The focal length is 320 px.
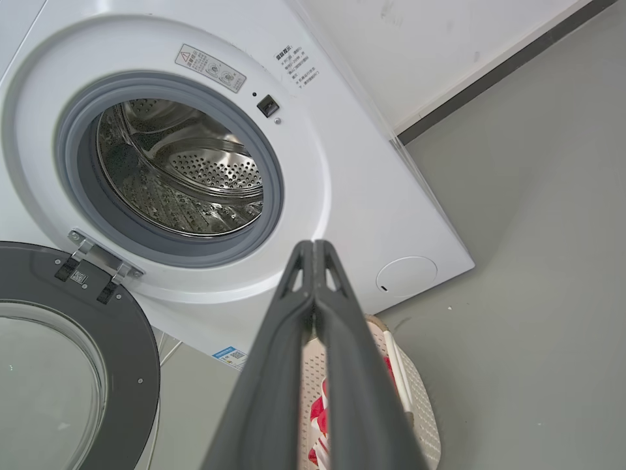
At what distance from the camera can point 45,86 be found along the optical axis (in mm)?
400

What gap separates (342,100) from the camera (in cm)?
40.2

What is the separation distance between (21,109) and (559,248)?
0.86 metres

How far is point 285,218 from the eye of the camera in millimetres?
540

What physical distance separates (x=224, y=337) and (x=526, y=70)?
107.7 centimetres

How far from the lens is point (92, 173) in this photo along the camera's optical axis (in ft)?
1.70

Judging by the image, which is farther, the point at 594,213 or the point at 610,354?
the point at 594,213

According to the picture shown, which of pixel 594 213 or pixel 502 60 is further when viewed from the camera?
pixel 502 60

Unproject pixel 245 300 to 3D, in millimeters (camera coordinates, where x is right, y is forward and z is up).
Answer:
(-136, 641, -129)

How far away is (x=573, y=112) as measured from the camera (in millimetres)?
705

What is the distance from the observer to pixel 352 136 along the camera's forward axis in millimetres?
432

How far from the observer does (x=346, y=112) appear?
412 mm

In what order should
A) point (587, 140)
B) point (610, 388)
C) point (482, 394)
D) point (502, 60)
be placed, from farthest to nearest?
1. point (502, 60)
2. point (587, 140)
3. point (482, 394)
4. point (610, 388)

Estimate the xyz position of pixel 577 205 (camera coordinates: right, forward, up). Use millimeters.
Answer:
(477, 581, 54)

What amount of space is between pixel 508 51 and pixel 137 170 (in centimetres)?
105.8

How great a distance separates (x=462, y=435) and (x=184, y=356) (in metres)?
0.99

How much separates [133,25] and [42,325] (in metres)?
0.45

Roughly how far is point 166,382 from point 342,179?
1089 mm

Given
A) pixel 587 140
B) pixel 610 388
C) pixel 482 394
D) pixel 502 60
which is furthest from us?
pixel 502 60

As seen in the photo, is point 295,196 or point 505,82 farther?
point 505,82

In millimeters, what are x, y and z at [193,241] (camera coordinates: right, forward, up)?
(-241, 642, -13)

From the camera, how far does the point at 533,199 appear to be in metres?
0.65

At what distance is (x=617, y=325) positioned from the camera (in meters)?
0.44
